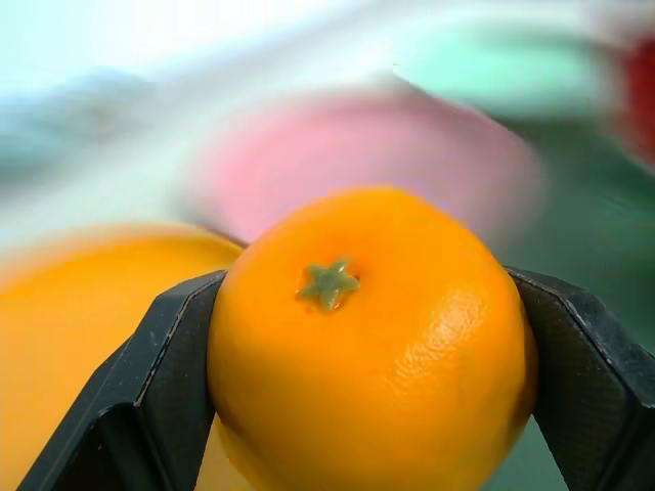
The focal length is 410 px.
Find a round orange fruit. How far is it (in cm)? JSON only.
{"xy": [372, 357], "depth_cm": 6.7}
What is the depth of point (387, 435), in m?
0.064
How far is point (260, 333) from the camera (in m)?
0.073
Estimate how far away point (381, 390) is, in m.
0.065
